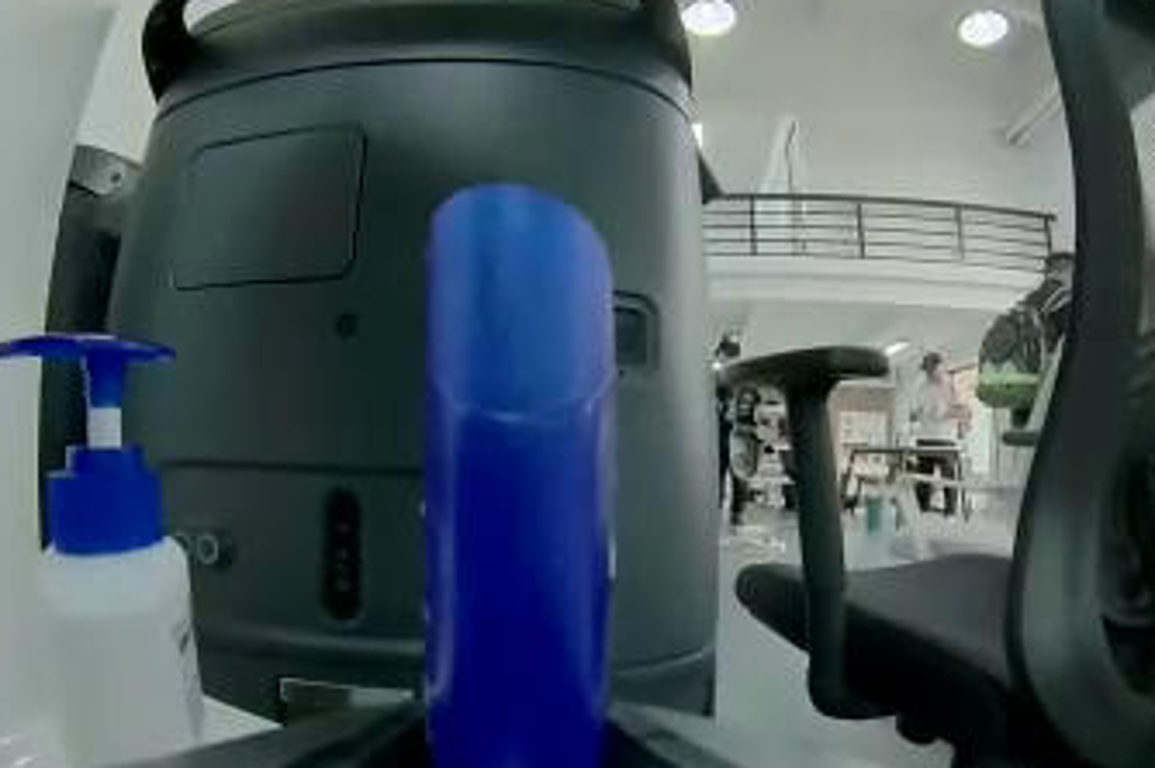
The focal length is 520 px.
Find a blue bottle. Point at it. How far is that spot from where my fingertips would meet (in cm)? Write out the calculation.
Where the fingertips would meet: pixel (483, 692), depth ≈ 10.7 cm
Blue bottle: pixel (520, 603), depth ≈ 7.1 cm
Forward = object depth − fingertip depth = 7.1 − 10.7 = -3.6 cm
Right of the fingertips ≈ 0.8 cm
Down from the fingertips ≈ -3.1 cm
Distance = √(forward² + right² + down²) = √((-3.6)² + 0.8² + (-3.1)²) = 4.8 cm
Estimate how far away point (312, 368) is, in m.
0.344
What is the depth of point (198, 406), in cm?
35.1
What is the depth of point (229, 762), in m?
0.064
